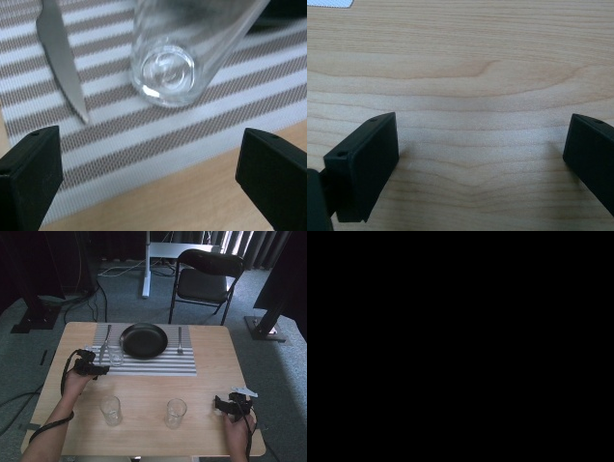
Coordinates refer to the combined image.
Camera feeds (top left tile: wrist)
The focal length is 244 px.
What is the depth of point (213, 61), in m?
0.189
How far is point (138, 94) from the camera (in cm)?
17.5
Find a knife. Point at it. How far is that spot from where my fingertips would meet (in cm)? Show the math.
Where the fingertips would meet: at (148, 150), depth ≈ 11.4 cm
Knife: at (61, 62), depth ≈ 17.7 cm
Ahead = object depth - fingertip depth = 17.7 - 11.4 = 6.3 cm
Right of the fingertips ≈ -5.8 cm
Down from the fingertips ≈ -6.0 cm
Distance = sqrt(ahead^2 + right^2 + down^2) = sqrt(6.3^2 + (-5.8)^2 + (-6.0)^2) = 10.5 cm
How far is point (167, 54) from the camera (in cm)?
18.9
